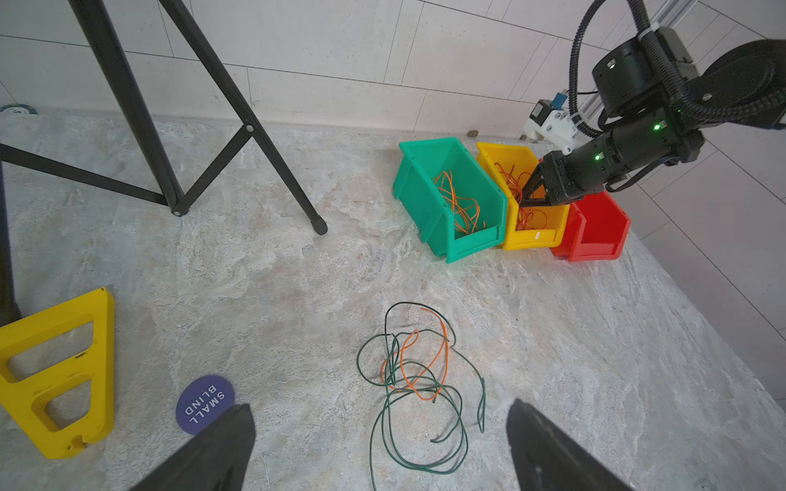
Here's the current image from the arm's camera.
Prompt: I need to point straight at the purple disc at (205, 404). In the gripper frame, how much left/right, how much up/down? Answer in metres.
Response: 0.164m left / 0.140m down

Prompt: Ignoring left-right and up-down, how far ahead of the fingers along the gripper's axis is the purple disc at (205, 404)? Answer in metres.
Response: roughly 0.107m

